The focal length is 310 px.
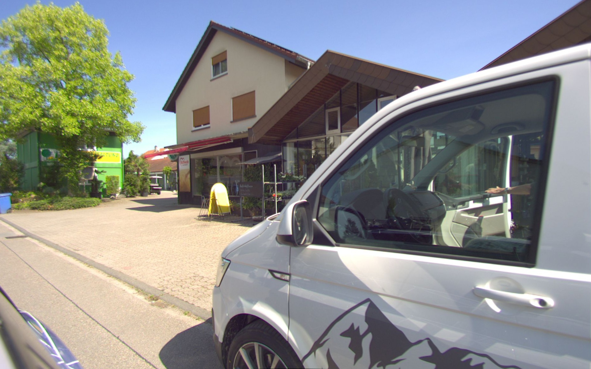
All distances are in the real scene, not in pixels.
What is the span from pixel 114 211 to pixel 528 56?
852 inches

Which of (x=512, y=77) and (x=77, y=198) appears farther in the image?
(x=77, y=198)

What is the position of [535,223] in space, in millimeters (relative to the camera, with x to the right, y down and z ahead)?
(1160, 186, 1458)

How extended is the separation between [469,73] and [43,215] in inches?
884

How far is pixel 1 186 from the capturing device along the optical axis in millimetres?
21437

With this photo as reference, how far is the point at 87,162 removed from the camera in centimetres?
2472

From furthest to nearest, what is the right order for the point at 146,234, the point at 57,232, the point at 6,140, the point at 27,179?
the point at 27,179, the point at 6,140, the point at 57,232, the point at 146,234

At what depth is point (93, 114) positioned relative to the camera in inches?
664

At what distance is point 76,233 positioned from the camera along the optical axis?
34.8 ft

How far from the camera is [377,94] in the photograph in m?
1.18

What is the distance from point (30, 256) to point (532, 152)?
30.3ft

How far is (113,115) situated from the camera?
1755cm

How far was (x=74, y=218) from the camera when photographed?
15.8 meters

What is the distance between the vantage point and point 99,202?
82.2 feet

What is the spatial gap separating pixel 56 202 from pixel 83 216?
4.44m

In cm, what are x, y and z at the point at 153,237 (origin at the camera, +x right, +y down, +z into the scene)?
(-413, 157, 921)

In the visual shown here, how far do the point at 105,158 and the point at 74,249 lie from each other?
2209 cm

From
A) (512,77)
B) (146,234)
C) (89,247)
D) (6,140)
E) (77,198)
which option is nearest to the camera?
(512,77)

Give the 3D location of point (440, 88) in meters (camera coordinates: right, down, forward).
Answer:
(0.55, -0.34, 1.14)

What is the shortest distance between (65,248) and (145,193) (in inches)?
847

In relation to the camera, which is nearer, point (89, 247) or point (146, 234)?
point (89, 247)

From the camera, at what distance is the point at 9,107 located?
52.5 feet

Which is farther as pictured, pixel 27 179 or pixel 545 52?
pixel 27 179
